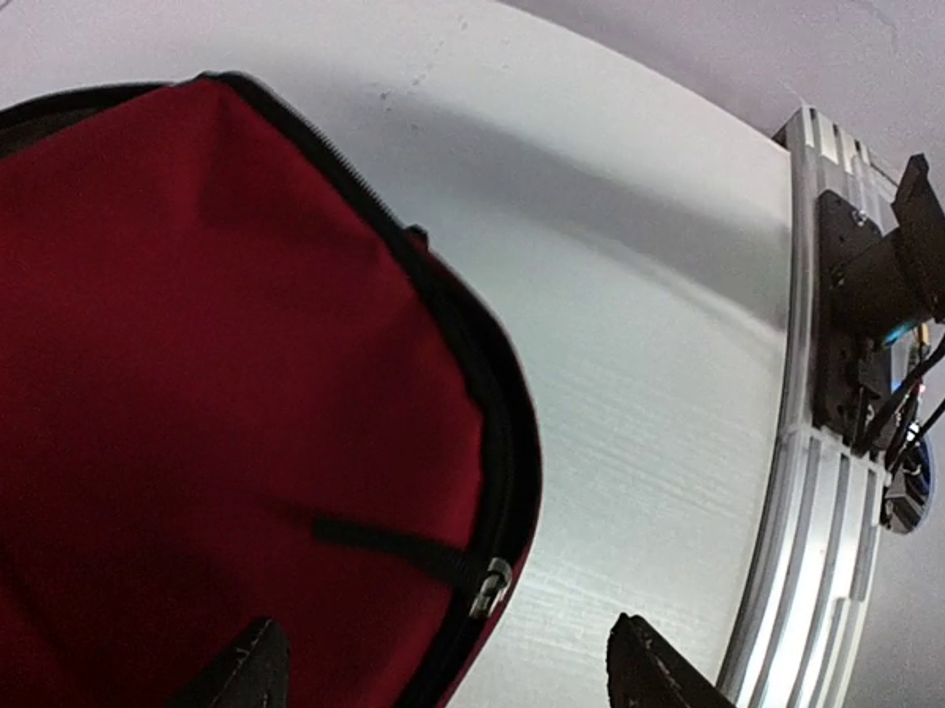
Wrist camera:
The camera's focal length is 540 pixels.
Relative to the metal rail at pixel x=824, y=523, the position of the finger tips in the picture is lower.
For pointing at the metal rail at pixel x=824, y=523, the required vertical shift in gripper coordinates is down.
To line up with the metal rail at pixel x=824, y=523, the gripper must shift right.
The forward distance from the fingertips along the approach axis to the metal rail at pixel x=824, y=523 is 12.9 cm.
